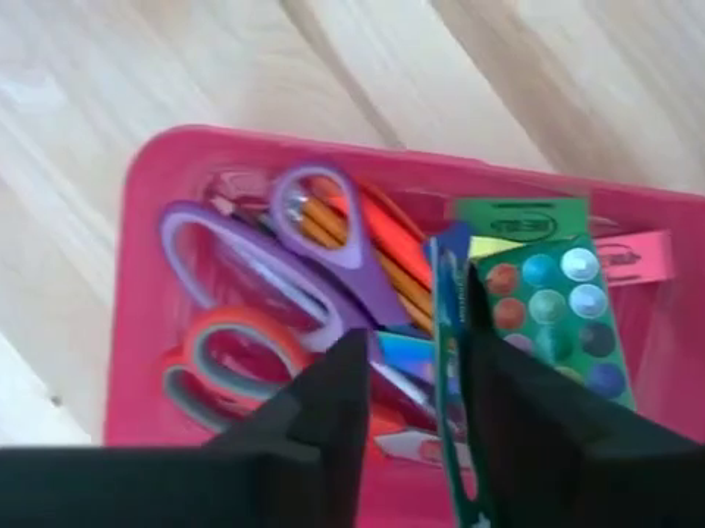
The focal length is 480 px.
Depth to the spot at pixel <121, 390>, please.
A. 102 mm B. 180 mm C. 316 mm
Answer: B
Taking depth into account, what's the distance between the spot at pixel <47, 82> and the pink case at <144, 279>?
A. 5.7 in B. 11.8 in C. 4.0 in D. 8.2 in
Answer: C
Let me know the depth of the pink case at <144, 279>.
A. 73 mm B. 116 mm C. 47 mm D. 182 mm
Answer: D
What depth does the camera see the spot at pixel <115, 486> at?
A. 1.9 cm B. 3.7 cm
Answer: B
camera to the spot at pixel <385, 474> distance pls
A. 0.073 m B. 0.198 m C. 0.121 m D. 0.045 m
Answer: B
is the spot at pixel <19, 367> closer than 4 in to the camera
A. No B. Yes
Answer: A
